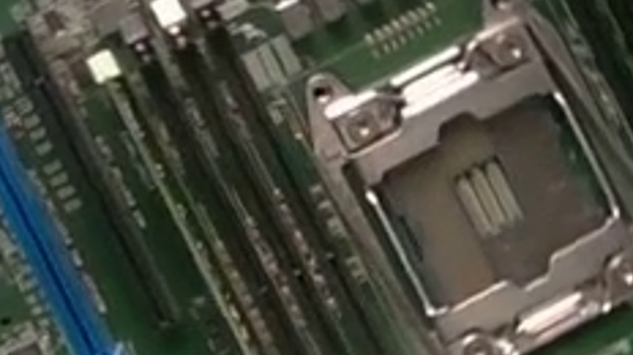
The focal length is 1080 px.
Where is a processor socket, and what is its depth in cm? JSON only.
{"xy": [495, 200], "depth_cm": 30.3}
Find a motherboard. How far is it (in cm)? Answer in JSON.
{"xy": [386, 113], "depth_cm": 30.0}
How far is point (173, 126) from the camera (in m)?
0.302
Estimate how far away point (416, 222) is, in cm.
30.0
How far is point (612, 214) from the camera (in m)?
0.298
